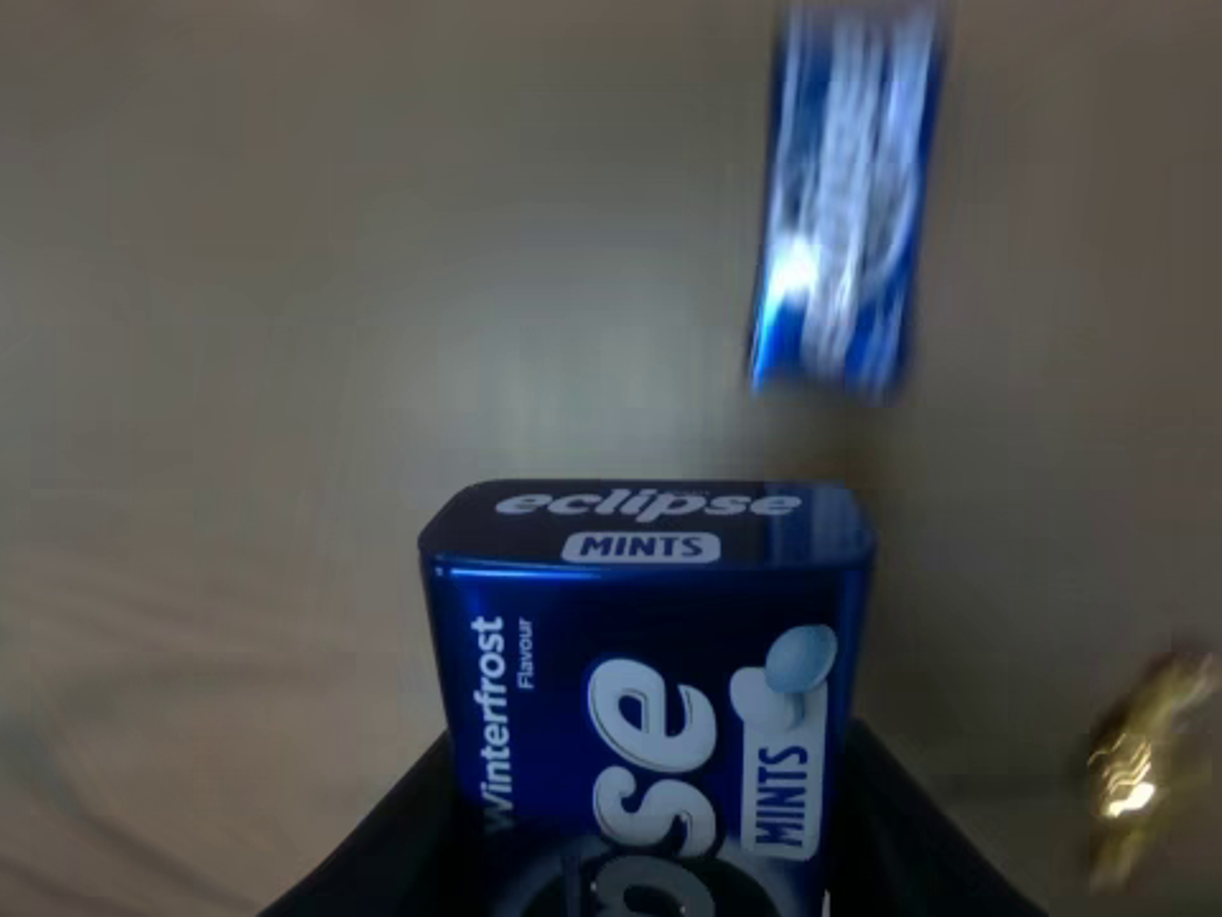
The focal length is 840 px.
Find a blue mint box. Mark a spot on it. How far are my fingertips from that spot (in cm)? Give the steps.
Where the fingertips would meet: pixel (680, 722), depth ≈ 9.9 cm
Blue mint box: pixel (645, 602), depth ≈ 6.3 cm
Forward = object depth − fingertip depth = 6.3 − 9.9 = -3.6 cm
Right of the fingertips ≈ -0.3 cm
Down from the fingertips ≈ -2.0 cm
Distance = √(forward² + right² + down²) = √((-3.6)² + (-0.3)² + (-2.0)²) = 4.1 cm
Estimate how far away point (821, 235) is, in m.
0.182
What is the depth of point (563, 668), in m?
0.065
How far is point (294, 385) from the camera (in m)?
0.223
